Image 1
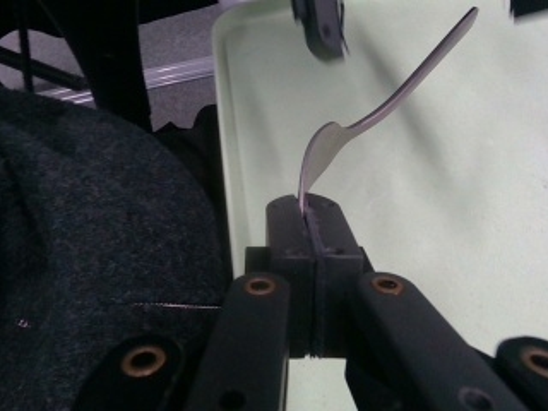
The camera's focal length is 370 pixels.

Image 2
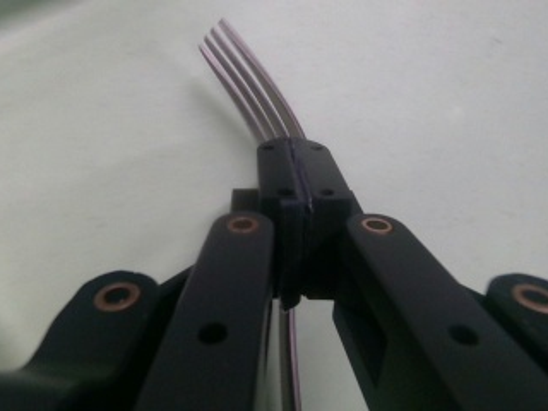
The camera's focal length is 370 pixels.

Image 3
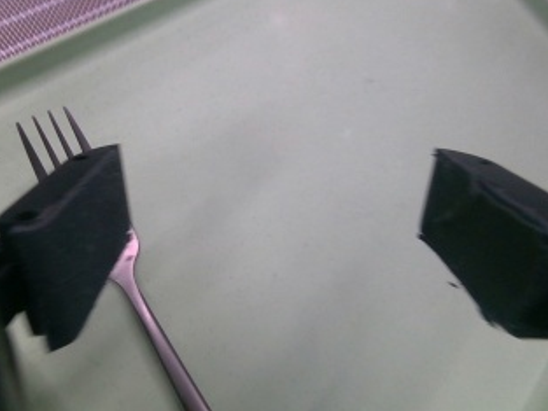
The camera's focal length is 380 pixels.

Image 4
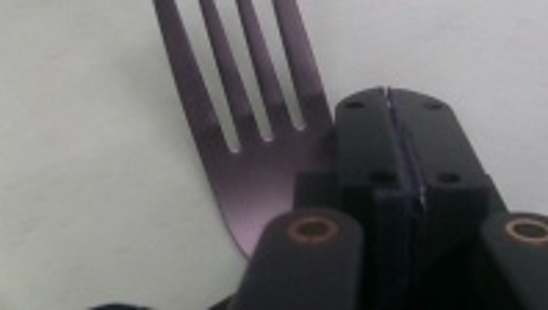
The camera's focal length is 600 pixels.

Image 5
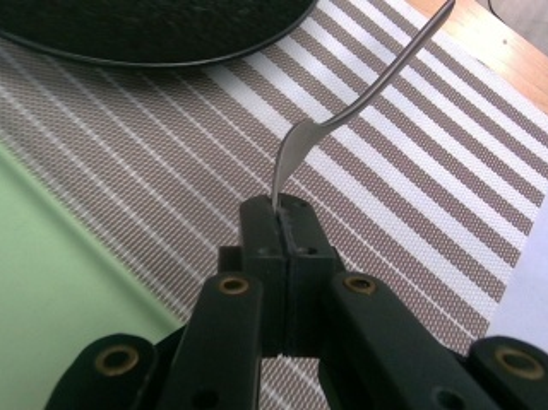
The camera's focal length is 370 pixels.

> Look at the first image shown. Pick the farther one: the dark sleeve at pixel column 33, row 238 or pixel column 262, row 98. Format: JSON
{"result": "pixel column 262, row 98"}
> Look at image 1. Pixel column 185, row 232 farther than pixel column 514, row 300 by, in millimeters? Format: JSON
{"result_mm": 50}
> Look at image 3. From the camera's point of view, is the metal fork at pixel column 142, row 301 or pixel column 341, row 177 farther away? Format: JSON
{"result": "pixel column 341, row 177"}
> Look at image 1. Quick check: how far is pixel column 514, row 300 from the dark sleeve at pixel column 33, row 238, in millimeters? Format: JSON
{"result_mm": 255}
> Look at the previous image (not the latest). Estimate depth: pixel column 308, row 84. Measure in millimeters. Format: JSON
{"result_mm": 105}
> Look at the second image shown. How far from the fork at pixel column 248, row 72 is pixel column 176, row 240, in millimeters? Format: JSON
{"result_mm": 60}
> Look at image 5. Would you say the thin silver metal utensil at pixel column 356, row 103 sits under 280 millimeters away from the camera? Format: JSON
{"result": true}
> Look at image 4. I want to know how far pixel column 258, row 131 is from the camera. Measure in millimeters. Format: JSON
{"result_mm": 102}
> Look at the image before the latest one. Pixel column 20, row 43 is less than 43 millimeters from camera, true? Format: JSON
{"result": false}
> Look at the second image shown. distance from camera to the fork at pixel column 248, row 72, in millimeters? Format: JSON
{"result_mm": 124}
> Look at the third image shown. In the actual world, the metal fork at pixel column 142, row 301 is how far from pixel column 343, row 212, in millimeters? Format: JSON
{"result_mm": 99}
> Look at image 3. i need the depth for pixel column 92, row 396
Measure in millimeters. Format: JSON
{"result_mm": 127}
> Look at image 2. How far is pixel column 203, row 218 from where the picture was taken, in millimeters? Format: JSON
{"result_mm": 116}
